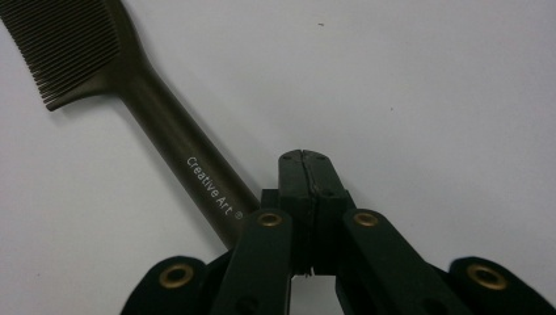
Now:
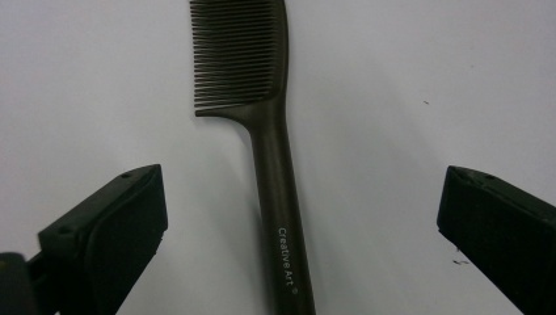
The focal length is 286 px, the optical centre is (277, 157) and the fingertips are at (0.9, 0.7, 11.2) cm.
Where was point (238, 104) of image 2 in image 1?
[87, 76]
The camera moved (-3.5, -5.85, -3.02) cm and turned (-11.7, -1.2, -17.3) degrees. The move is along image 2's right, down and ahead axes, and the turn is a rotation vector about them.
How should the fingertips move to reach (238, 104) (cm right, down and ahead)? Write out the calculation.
Same point in image 1: (87, 76)
Lens distortion: small
Corrected for the turn = (87, 76) rotated by (11.7, 1.2, 17.3) degrees = (121, -49)
Parallax in y = -49 - 104 = -153 px
Pixels from centre = -49 - 157 = -206 px
Depth = (focal length * move down - pixels from centre * move ahead) / parallax = (286 * (-5.85) - (-206) * (-3.02)) / (-153) = (-1673.1 - 622.12) / (-153) = -2295.22 / (-153) = 15.0 cm
Right of the camera = (x - centre x) * depth / focal length = (238 - 277) * 15.0 / 286 = -2.0 cm
Down from the camera = (y - centre y) * depth / focal length = (104 - 157) * 15.0 / 286 = -2.8 cm
From the fingertips = (right, down, depth) - fingertips = (-2.0, -2.8, 15.0) - (0.9, 0.7, 11.2) = (-2.9, -3.5, 3.8) cm
Would the fingertips close on that exact spot? no
